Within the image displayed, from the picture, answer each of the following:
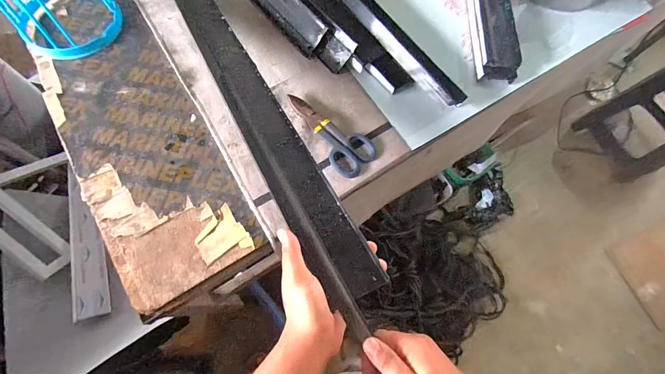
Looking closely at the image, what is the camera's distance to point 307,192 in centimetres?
40.8

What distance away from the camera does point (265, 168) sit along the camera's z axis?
425 millimetres

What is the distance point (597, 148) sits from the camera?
1554mm

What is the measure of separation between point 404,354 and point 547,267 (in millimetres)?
1433

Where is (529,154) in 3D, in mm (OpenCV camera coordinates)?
(919, -151, 1510)

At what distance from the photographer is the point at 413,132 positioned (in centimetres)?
61.2

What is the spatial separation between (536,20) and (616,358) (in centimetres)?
133.8

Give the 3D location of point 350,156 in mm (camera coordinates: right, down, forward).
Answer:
(33, -56, 586)

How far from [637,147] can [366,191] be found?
1.902 meters

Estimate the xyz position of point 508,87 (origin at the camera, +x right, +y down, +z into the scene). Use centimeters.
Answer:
(35.5, -20.0, 65.3)

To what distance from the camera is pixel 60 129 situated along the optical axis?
0.585 meters

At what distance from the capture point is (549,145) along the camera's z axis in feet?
5.005

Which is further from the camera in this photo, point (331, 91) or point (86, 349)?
point (86, 349)

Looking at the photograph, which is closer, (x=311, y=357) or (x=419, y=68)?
(x=311, y=357)

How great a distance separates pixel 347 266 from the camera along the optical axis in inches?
14.28

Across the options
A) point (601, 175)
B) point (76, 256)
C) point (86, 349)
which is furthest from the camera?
point (601, 175)

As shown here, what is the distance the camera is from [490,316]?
1279mm

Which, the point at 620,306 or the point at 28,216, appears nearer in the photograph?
the point at 28,216

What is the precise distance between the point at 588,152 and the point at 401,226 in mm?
1054

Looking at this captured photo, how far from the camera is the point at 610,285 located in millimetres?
1396

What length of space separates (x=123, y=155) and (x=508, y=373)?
152.8 cm

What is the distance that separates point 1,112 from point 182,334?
0.935 m

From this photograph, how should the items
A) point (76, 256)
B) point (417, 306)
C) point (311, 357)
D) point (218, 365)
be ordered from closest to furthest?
point (311, 357)
point (76, 256)
point (218, 365)
point (417, 306)
